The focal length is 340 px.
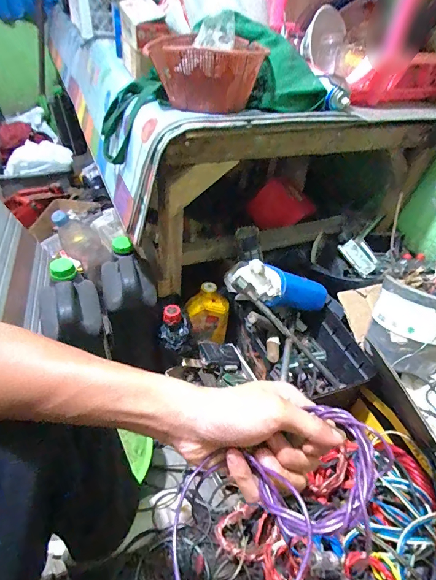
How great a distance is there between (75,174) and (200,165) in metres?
1.048

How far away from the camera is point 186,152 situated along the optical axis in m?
0.597

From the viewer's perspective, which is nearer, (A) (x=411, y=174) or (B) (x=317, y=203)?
(A) (x=411, y=174)

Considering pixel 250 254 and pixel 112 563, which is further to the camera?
pixel 250 254

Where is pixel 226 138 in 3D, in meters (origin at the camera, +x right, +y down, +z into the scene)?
(0.015, -0.267, 0.600)

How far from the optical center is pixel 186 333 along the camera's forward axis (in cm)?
79.8

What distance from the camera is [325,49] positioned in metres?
0.727

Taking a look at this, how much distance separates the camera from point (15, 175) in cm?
148.8

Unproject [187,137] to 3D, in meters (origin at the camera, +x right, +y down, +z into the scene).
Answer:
(-0.052, -0.261, 0.580)

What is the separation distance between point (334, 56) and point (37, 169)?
1.255m

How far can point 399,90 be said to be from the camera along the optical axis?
739 millimetres

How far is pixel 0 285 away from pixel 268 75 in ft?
2.337

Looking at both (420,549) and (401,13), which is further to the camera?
(401,13)

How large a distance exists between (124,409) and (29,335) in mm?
106

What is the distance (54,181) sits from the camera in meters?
1.444

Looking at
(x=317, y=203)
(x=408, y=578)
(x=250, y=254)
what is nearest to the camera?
(x=408, y=578)

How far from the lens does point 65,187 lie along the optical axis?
1.467 metres

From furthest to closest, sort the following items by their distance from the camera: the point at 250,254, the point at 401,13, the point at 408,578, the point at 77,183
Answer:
the point at 77,183 > the point at 250,254 > the point at 401,13 > the point at 408,578

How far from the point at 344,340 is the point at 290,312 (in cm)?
15.0

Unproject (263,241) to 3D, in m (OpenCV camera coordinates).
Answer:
(0.123, -0.133, 0.927)

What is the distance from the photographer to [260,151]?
65.0cm

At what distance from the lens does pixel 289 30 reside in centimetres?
83.7

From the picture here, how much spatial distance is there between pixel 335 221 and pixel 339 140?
0.980 ft
